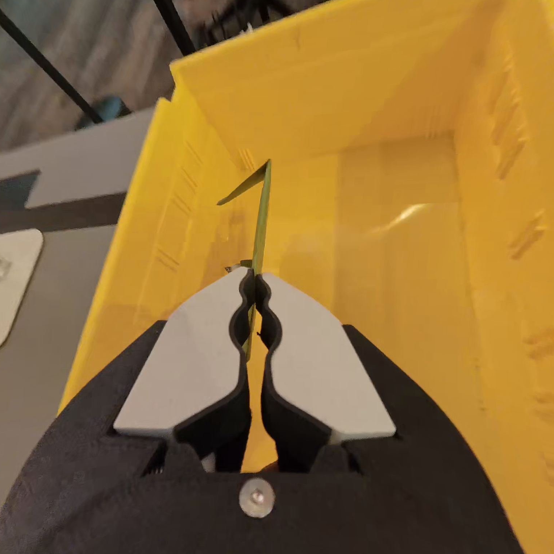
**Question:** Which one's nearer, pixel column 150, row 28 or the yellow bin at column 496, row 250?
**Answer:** the yellow bin at column 496, row 250

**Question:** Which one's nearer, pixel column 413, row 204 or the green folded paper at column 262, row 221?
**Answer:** the green folded paper at column 262, row 221

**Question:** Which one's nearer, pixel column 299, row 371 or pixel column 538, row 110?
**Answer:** pixel column 299, row 371

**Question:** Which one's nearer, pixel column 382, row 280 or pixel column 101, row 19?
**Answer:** pixel column 382, row 280

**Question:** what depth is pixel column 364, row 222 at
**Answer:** 0.238 m

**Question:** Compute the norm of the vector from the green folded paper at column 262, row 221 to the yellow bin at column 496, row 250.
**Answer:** 0.126 m

